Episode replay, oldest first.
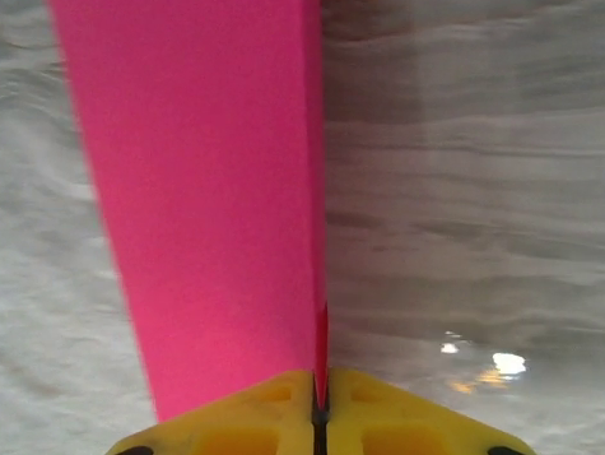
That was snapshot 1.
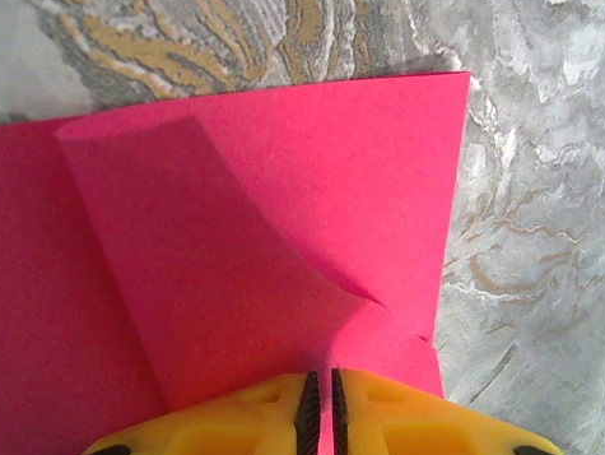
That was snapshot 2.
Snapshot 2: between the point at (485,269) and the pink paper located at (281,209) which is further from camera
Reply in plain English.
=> The point at (485,269) lies farther out.
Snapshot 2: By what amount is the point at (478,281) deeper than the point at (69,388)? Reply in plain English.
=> Looks like 6.0 cm.
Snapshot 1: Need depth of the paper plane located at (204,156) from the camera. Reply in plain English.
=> I'd say 11.4 cm.
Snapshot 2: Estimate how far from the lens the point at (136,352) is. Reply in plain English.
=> I'd say 6.9 cm.
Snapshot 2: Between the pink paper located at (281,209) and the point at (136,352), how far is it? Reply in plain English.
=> ~2.9 cm
